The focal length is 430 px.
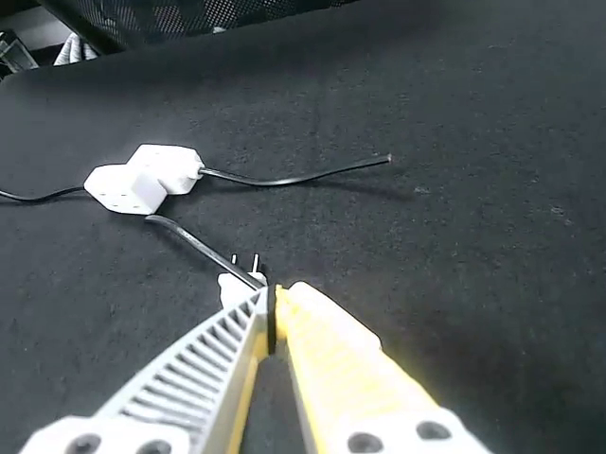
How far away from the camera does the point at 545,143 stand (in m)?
0.237

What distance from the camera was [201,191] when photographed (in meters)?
0.285

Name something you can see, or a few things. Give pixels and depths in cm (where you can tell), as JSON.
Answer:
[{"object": "white outlet socket", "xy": [142, 174], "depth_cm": 27.1}, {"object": "thin black cord", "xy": [198, 248]}, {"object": "white two-prong plug", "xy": [233, 283], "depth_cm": 22.0}]

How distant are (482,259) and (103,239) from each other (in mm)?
226

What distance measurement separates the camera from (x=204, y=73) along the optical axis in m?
0.375

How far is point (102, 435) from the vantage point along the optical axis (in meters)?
0.070

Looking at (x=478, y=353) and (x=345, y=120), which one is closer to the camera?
(x=478, y=353)

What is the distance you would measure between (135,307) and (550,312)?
20.5cm

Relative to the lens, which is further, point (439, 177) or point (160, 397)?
point (439, 177)

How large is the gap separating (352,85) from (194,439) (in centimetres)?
28.2

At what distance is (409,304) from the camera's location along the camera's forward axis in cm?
20.1

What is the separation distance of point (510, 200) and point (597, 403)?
10.1cm

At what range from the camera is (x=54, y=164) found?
1.144 ft

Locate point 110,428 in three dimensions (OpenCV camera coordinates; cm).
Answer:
(-3.0, 3.4, 7.2)

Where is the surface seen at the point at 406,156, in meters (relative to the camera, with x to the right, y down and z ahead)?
(0.068, -0.040, 0.258)

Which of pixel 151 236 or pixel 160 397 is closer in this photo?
pixel 160 397

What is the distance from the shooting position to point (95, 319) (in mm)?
243

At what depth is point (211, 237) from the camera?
0.847ft
